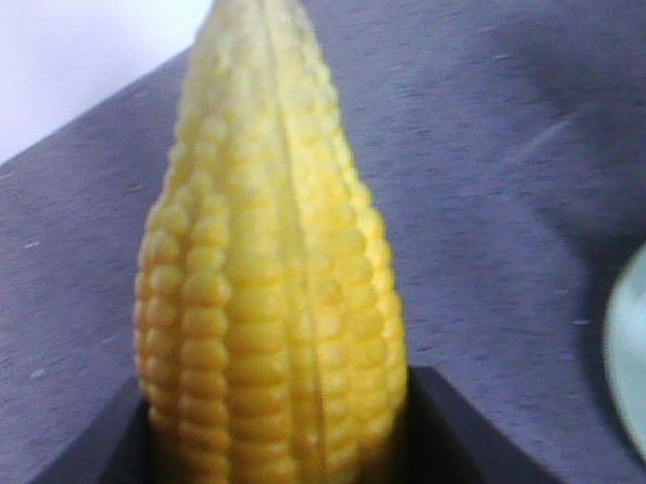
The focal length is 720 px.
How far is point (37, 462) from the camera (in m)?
0.425
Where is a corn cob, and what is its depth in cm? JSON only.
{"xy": [270, 349], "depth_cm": 9.5}
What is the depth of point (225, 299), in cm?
9.6
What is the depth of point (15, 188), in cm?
50.8
